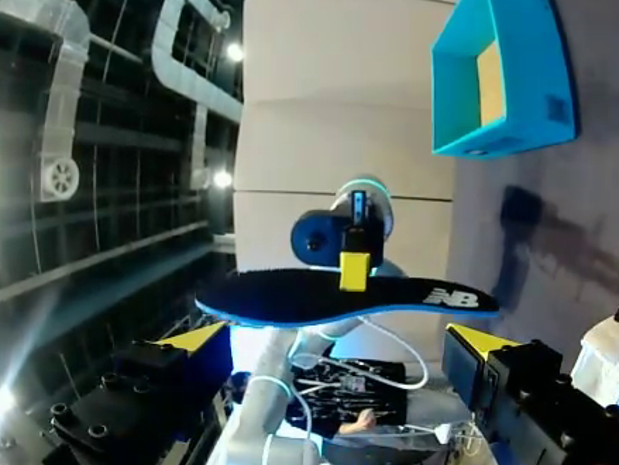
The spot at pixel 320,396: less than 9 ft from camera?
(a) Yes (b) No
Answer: a
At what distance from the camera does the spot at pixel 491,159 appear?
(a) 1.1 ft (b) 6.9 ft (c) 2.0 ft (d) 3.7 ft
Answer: c
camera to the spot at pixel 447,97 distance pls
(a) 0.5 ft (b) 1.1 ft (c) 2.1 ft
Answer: c
